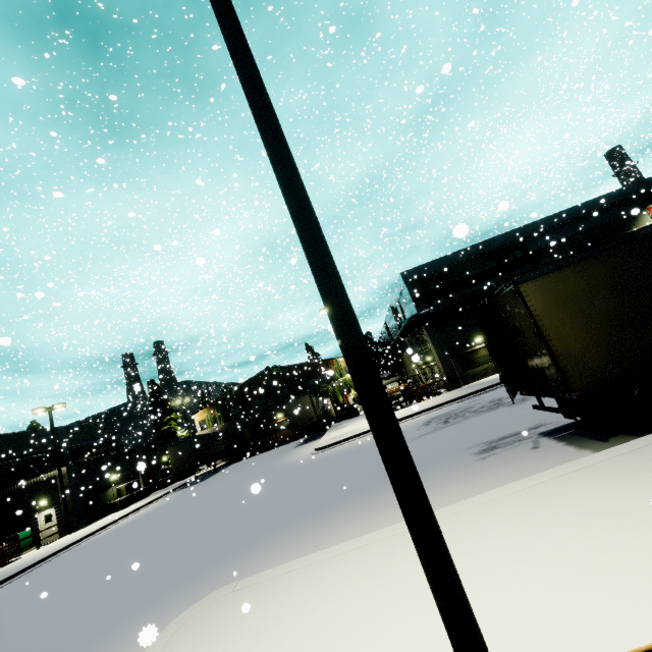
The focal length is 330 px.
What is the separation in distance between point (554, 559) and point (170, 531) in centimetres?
1539

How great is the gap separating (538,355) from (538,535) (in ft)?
14.3

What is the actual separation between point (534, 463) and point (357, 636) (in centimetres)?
567

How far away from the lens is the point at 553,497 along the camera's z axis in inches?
201

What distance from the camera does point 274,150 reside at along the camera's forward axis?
2504mm

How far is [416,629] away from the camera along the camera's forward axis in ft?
11.6

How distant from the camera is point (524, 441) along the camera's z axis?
8.97 m

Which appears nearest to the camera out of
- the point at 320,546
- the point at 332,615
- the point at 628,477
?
the point at 332,615

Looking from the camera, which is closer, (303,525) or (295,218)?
(295,218)

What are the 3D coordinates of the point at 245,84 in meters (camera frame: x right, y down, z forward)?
(-0.66, -1.97, 2.65)

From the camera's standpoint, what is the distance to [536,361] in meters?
7.75

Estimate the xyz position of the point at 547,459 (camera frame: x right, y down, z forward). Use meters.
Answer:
(4.92, 2.97, 7.24)

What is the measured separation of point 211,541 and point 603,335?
12.3 metres

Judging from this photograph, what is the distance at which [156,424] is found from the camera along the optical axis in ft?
145

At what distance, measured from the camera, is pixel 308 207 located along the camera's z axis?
2.38 meters

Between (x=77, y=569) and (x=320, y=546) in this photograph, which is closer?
(x=320, y=546)

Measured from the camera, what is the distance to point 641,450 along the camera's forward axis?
5.56 m

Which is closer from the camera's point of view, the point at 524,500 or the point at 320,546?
the point at 524,500

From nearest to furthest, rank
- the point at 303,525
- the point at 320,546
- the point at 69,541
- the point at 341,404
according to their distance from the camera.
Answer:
the point at 320,546, the point at 303,525, the point at 69,541, the point at 341,404

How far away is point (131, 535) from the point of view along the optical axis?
16.6 m

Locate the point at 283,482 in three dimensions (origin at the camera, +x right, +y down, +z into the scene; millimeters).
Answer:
(-2040, 7544, 15727)

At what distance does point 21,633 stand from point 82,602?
130 centimetres

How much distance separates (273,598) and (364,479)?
251 inches
